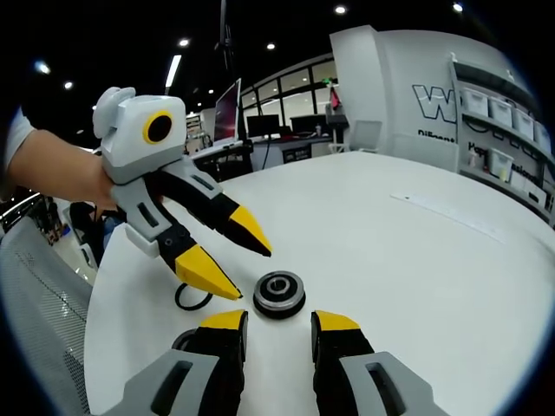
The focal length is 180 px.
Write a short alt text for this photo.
Two grippers with yellow fingertips are close to a round metal part on a white surface.
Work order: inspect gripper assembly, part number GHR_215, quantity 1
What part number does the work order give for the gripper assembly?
The work order gives the part number GHR_215.
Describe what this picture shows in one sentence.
A hand holds a gripper with yellow-tipped fingers over a white table with a few round parts on it, while another gripper's jaws reach in from the bottom edge, in a room with monitors and shelves behind.
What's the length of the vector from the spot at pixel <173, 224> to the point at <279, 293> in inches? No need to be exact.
4 inches
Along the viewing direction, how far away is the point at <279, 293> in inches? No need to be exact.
5 inches
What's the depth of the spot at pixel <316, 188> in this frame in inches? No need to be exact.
16 inches
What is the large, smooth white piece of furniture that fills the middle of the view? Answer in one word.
Table
